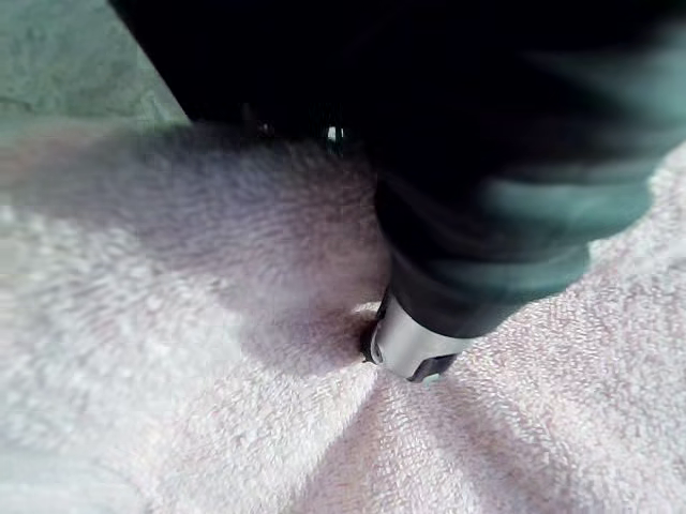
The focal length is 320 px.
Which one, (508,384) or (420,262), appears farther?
(508,384)

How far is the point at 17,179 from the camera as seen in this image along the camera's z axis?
3.61 inches

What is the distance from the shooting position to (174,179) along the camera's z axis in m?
0.10

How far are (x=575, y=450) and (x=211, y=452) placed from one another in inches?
4.47

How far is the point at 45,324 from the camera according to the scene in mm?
94

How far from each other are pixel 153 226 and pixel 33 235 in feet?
0.11

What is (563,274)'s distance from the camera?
2.56 inches

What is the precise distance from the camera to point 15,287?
93 millimetres

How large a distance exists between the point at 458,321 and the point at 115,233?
100mm

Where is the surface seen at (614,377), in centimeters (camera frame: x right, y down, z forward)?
(8.5, 3.6, 10.5)

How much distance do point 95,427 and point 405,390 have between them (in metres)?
0.10

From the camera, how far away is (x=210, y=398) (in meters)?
0.10

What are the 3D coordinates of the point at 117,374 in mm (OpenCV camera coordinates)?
(-72, 33, 99)

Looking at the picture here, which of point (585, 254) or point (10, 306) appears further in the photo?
point (10, 306)

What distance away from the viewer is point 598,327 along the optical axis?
0.11m

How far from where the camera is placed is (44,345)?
3.70 inches

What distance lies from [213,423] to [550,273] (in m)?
0.10

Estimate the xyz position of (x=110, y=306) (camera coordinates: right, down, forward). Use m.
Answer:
(-0.073, 0.012, 0.098)

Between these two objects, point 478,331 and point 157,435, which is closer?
point 478,331

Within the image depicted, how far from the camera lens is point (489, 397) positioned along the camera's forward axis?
0.11 m
